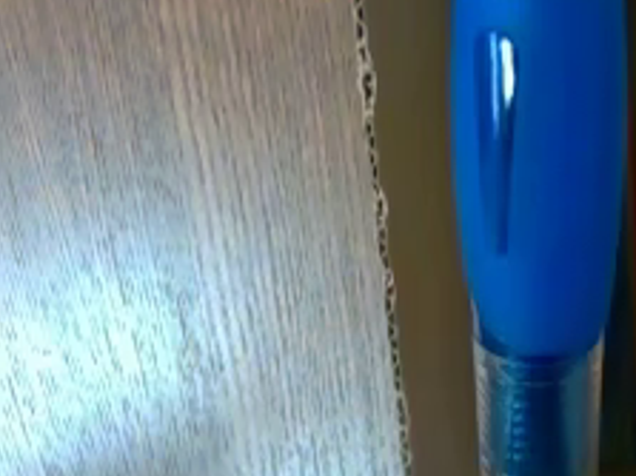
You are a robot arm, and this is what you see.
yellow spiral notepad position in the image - not in the image
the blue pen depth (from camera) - 2.6 inches
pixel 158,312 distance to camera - 9.9 inches
